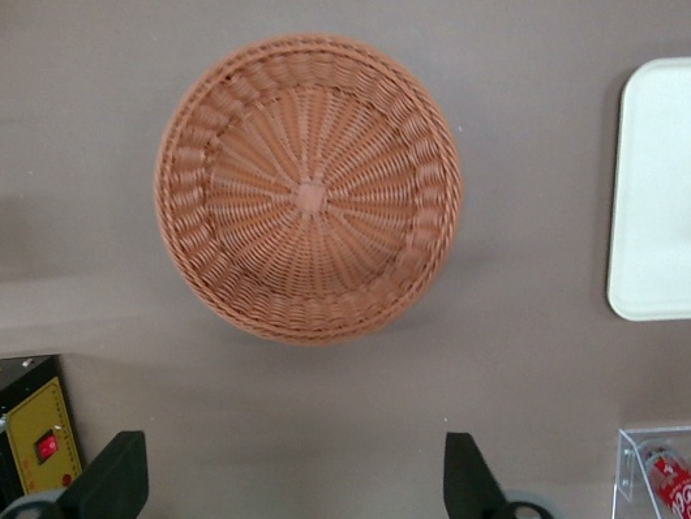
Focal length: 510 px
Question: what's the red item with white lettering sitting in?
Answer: a clear container

Question: Please compute the straight-line distance between point (61, 414) and point (200, 72). Measure in mm. No need to be exact. Use a full sentence.
Answer: The vector from point (61, 414) to point (200, 72) has a length of 407 millimetres.

Question: Tell me how far into the scene the basket located at (307, 185) sits, measured from the camera. Measure in mm. No need to be exact. Use a full sentence.
Answer: The image puts the basket located at (307, 185) at a depth of 522 millimetres.

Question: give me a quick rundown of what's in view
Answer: A round woven basket sits on a plain grey surface, with part of a white rectangular tray to the right. A black and yellow box with a red switch is at the lower left, and a clear container with a red item in it is at the lower right. Two dark gripper fingers show at the bottom edge.

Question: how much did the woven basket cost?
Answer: Can't tell the price from a photo.

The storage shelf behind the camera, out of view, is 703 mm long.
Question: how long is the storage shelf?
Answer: 703 mm

